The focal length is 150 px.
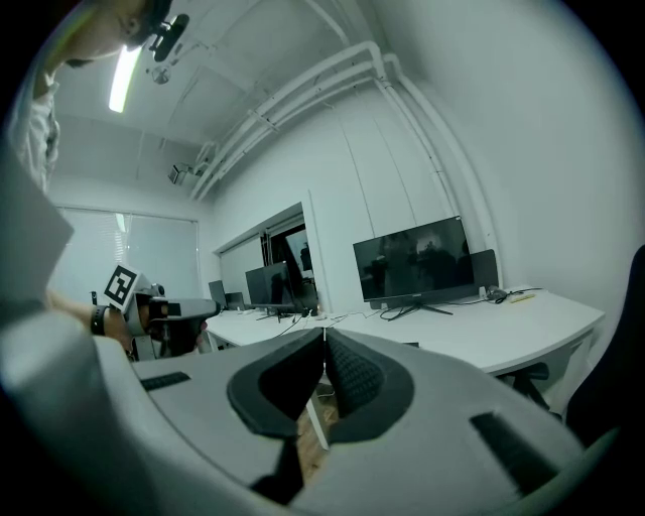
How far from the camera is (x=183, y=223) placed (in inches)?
83.24

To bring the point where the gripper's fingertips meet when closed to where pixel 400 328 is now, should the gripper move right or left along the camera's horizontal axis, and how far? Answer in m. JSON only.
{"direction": "right", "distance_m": 0.362}

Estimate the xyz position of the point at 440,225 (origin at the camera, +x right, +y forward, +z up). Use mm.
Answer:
(594, 658, 135)

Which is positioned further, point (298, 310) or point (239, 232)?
point (239, 232)

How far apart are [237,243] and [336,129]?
208.9cm

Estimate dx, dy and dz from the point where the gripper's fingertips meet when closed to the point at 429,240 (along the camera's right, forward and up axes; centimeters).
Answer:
(55.1, 58.5, 11.1)

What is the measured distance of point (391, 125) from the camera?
99.8cm

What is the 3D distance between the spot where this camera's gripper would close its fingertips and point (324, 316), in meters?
1.001

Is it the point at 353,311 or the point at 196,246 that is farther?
the point at 196,246

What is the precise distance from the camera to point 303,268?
1731 millimetres

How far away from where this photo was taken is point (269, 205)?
1.647 metres

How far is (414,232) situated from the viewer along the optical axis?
0.733 meters

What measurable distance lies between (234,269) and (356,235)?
211.7cm

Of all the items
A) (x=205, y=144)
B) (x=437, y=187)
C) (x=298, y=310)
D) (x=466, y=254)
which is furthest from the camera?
(x=205, y=144)

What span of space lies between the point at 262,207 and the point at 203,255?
65.79 inches

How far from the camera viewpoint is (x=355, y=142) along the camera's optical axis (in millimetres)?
1159

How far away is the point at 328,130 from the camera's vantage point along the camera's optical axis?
4.282 feet

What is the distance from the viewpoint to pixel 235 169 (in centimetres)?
221.2

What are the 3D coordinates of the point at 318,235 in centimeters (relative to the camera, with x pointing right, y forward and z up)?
(-4.7, 130.1, 14.1)

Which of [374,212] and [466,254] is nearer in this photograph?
[466,254]

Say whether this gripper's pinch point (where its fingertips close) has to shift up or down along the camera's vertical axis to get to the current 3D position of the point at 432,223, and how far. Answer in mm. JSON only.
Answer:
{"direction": "up", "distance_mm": 200}

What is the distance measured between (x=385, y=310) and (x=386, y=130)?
140.9 centimetres

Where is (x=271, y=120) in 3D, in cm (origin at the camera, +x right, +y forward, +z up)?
(-60.9, 137.3, 151.4)

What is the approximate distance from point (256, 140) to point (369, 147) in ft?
4.701

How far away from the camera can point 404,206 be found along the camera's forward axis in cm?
96.8

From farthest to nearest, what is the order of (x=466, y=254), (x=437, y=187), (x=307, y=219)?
(x=307, y=219) > (x=437, y=187) > (x=466, y=254)

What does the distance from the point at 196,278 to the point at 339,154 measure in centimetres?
286.4
